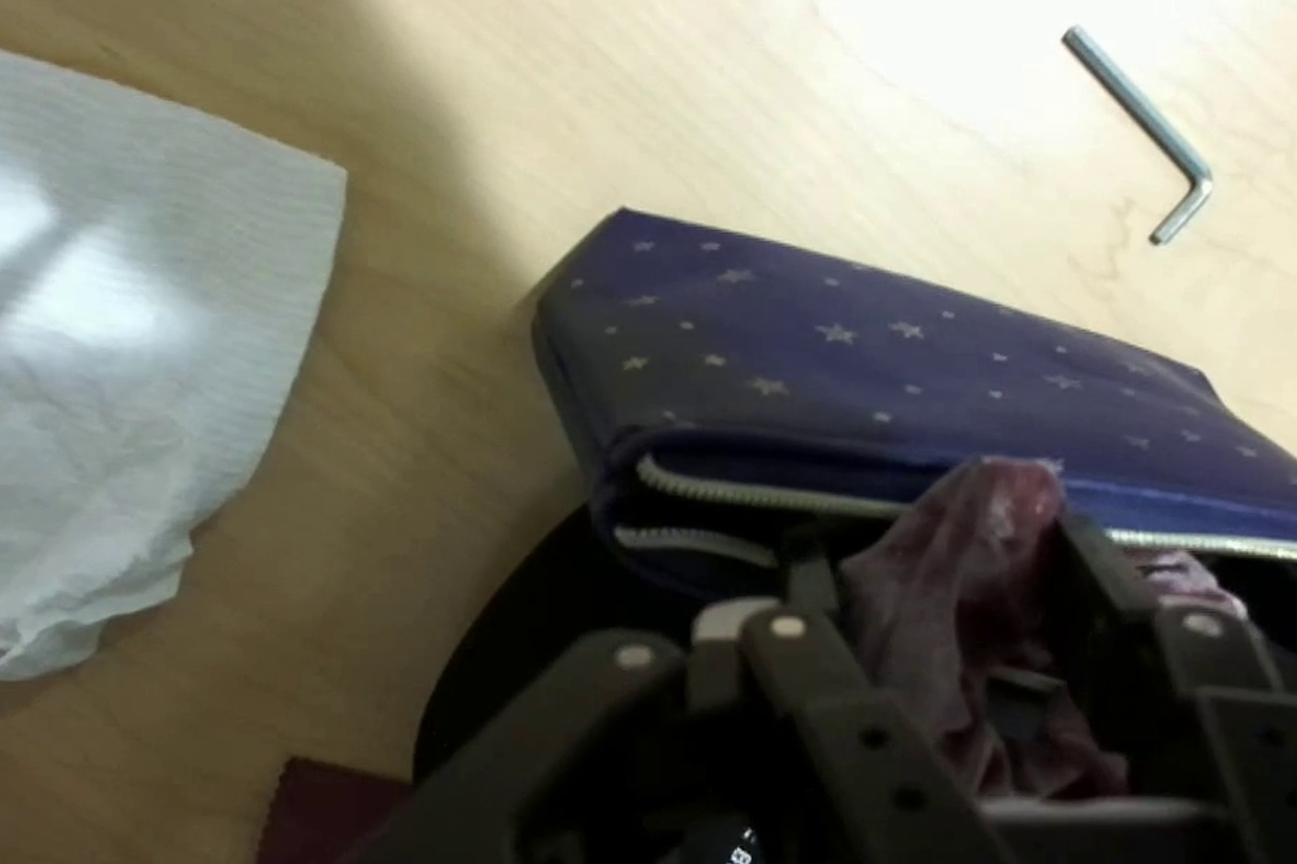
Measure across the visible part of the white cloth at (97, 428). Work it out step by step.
True span: about 14.3 cm
Opposite edges: (97, 79), (97, 643)
Apparent span = 643 - 79 = 564 px
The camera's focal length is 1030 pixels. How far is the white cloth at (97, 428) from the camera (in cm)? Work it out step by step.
Depth = focal length * true span / apparent span = 1030 * 14.3 / 564 = 26.1 cm
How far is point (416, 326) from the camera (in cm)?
26.9
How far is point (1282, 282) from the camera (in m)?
0.290
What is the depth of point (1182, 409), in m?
0.227
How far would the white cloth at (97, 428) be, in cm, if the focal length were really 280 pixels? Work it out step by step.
Depth = focal length * true span / apparent span = 280 * 14.3 / 564 = 7.1 cm
